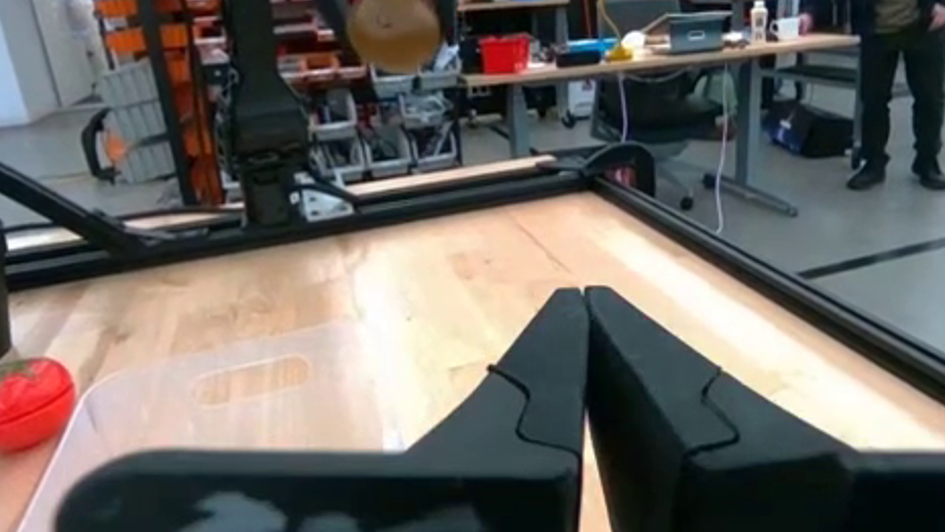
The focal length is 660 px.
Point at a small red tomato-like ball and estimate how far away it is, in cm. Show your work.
Location: (17, 408)
Edge pixels: (6, 363), (33, 444)
Size in pixels = sqrt((33 - 6)**2 + (444 - 363)**2) = 85 px
Real size ~ 5.1 cm
Depth = focal length * real size / size in pixels = 660 * 5.1 / 85 = 39.6 cm
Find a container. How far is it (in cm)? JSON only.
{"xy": [275, 392], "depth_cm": 43.7}
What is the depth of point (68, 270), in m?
0.63
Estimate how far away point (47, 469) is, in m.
0.37
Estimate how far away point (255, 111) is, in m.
0.65
